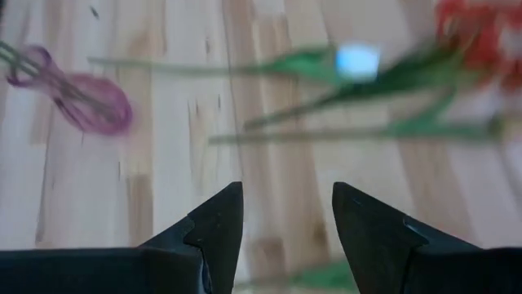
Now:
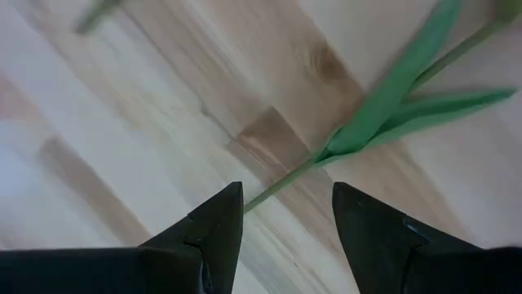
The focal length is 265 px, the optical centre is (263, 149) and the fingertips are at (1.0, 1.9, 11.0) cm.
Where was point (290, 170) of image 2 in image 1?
[275, 276]
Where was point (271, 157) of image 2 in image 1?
[266, 265]
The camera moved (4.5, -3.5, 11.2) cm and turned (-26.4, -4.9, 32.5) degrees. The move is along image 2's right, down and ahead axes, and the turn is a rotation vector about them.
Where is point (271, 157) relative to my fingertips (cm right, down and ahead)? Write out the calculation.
Match in image 1: (266, 265)
Lens distortion: small
Without the rotation = (266, 265) rotated by (26.4, 4.9, -32.5) degrees = (312, 118)
Shift in x = 312 - 271 = 41 px
Pixels from centre = 312 - 263 = 49 px
Depth = (focal length × move right - pixels from centre × move ahead) / shift = (265 × 4.5 - 49 × 11.2) / 41 = (1192.5 - 548.8) / 41 = 643.7 / 41 = 15.7 cm
Right of the camera = (x - centre x) × depth / focal length = (271 - 263) × 15.7 / 265 = 0.5 cm
Down from the camera = (y - centre y) × depth / focal length = (157 - 149) × 15.7 / 265 = 0.5 cm
Offset = (right, down, depth) - fingertips = (0.5, 0.5, 15.7) - (1.0, 1.9, 11.0) = (-0.5, -1.4, 4.7) cm
Is that point where the fingertips would close? no
